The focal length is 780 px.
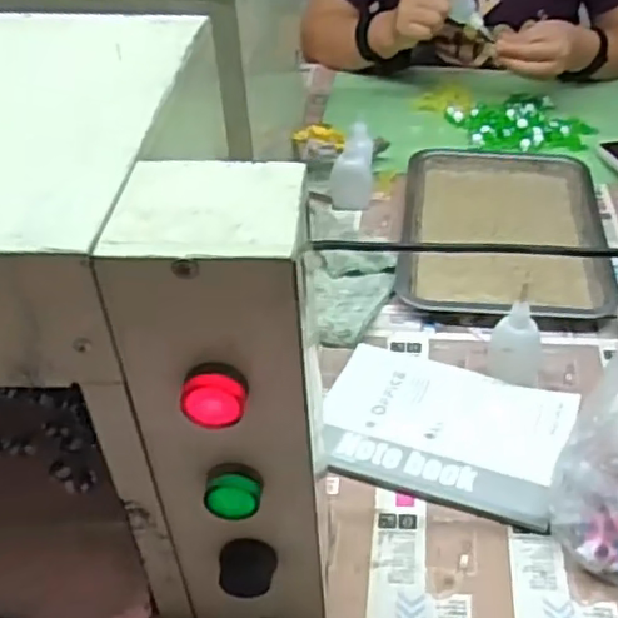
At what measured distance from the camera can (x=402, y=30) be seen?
3.185ft

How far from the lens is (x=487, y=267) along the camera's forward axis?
0.771m

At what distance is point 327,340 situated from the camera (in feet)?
2.279

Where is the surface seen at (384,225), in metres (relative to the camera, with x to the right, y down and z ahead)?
(0.082, -0.089, 0.842)

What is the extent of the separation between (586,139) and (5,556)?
0.771 m

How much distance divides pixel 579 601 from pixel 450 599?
0.085m

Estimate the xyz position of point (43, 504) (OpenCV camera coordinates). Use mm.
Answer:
(-182, 136, 556)

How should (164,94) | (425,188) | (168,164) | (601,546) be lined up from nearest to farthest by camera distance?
(168,164) → (164,94) → (601,546) → (425,188)

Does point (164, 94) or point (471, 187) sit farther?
point (471, 187)

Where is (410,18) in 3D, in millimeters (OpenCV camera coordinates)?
(125, -351, 960)

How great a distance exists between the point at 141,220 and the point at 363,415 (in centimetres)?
32.4

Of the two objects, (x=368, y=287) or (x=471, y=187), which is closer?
(x=368, y=287)

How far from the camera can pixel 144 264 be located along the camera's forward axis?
32.3cm

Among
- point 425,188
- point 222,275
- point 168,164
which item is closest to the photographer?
point 222,275

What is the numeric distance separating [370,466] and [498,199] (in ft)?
1.344

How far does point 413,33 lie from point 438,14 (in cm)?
4.0

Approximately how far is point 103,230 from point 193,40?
0.223m

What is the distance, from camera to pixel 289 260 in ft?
1.039

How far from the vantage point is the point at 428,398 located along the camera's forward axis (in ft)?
2.066

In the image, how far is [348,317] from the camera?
699 millimetres

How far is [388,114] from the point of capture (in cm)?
102.4

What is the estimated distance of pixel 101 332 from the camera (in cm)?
34.4

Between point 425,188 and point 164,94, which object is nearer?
point 164,94
